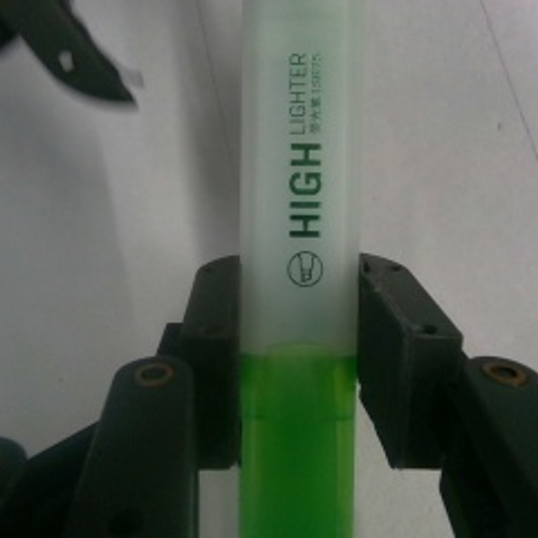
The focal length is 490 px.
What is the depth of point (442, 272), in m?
0.137
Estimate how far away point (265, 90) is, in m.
0.082
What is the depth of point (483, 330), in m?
0.134
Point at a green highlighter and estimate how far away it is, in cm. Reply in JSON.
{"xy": [303, 32], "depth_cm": 8.1}
